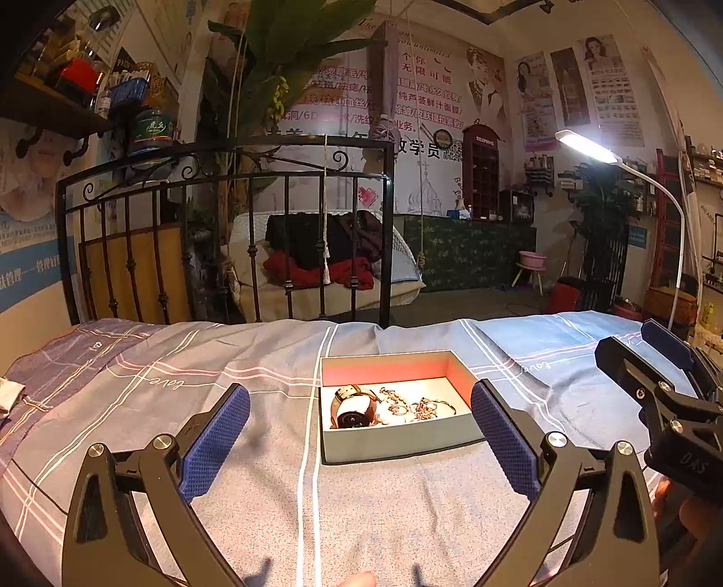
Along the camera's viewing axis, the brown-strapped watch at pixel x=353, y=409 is 32.7 cm out.
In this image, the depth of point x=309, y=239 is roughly 158.3 cm.
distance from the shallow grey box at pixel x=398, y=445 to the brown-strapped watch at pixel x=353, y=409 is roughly 8.7 cm
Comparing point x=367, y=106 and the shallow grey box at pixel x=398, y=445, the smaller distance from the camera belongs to the shallow grey box at pixel x=398, y=445.
